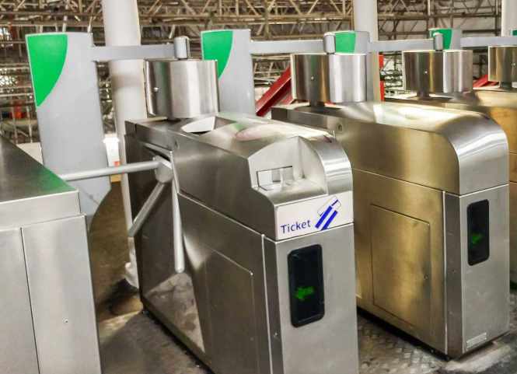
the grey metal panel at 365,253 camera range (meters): 4.74
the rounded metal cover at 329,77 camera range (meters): 4.65
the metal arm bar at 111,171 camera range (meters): 3.96
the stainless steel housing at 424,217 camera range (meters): 4.29
